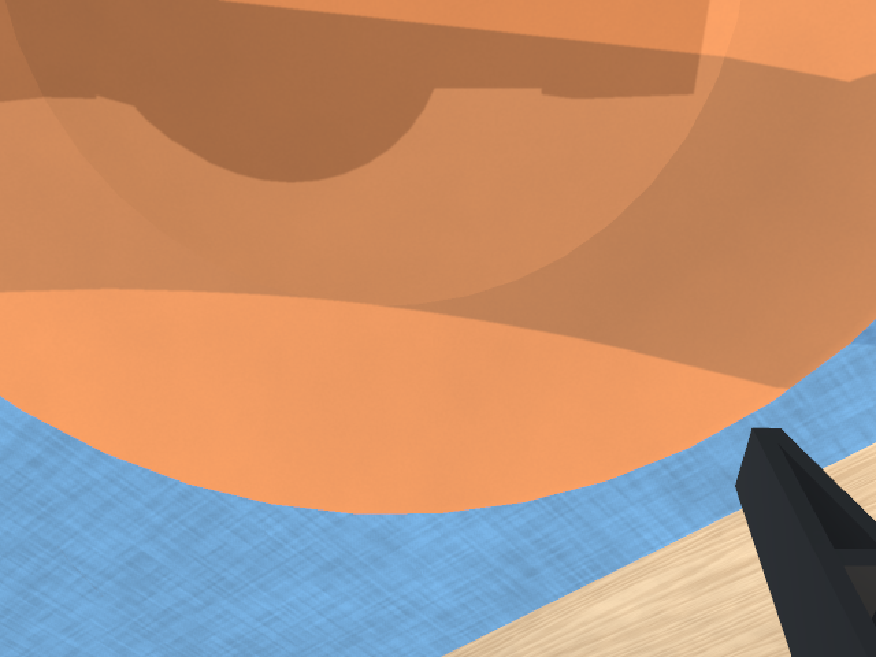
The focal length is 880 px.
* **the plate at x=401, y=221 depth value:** 21.4 cm
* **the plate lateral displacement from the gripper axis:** 0.4 cm right
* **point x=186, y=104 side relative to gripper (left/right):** left
